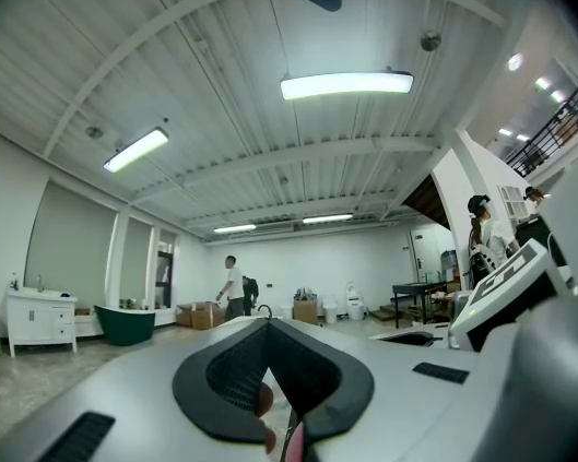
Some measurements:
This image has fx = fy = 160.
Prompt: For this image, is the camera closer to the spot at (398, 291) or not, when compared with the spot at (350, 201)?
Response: Yes

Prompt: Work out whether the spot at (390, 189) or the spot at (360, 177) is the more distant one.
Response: The spot at (390, 189)

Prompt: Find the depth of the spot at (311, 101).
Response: 1.53 m

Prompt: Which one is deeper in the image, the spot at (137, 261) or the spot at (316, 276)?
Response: The spot at (316, 276)

